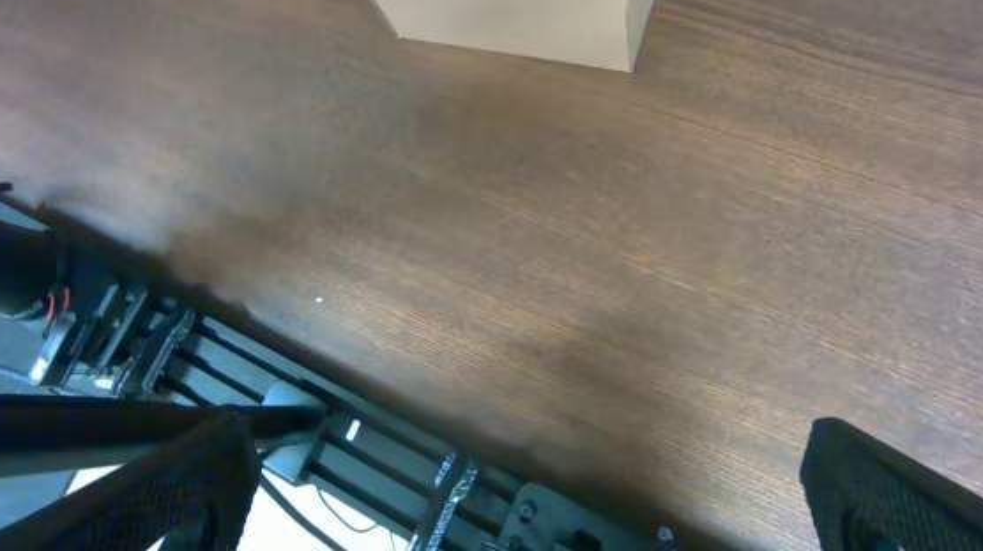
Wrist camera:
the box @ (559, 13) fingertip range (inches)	12.4
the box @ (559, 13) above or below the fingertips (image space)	above
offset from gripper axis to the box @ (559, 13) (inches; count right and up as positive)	(0.6, 1.8)
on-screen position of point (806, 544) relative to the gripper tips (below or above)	below
